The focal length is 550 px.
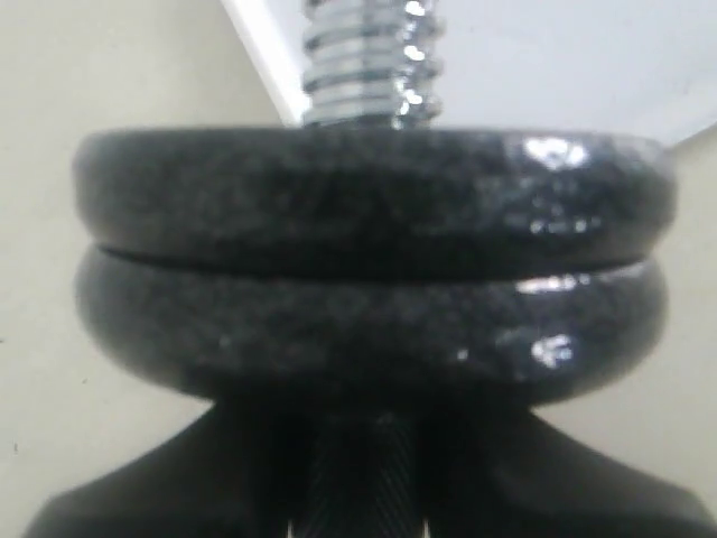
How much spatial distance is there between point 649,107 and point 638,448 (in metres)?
0.147

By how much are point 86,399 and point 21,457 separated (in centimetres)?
3.5

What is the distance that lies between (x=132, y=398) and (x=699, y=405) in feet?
0.743

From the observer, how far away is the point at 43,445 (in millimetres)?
236

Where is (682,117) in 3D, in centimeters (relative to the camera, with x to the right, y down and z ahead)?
(14.5, -5.7, 24.8)

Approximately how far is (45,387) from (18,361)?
18mm

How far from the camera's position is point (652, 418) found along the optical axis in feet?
0.690

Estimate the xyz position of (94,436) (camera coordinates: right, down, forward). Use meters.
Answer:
(-0.110, 0.081, 0.235)

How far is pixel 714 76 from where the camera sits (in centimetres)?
25.3

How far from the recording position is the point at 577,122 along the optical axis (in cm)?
25.2

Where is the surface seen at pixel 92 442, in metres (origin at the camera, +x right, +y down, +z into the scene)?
(-0.111, 0.083, 0.234)

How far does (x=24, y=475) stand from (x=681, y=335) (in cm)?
27.5

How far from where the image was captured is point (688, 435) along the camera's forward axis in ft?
0.677

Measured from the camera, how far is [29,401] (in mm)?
242

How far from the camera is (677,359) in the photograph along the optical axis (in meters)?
0.217

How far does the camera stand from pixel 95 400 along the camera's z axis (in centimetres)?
23.9

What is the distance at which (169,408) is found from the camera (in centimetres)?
23.2

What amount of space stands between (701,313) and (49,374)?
275mm
